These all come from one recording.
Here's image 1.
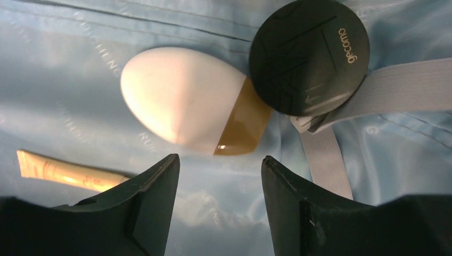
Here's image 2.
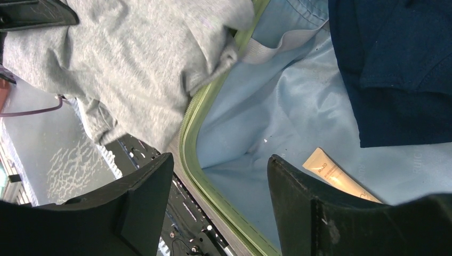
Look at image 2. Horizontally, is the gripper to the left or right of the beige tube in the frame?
Left.
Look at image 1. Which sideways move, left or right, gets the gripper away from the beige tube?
Right.
